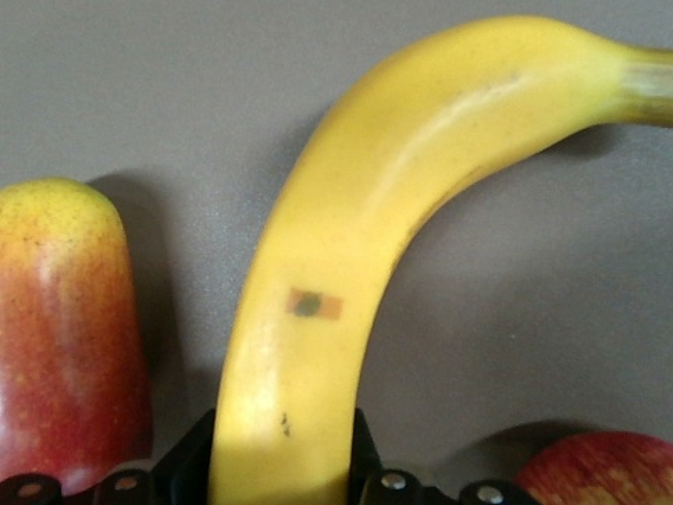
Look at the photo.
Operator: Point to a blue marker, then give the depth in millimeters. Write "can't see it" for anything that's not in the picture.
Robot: can't see it
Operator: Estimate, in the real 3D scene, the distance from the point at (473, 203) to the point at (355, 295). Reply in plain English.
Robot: approx 64 mm
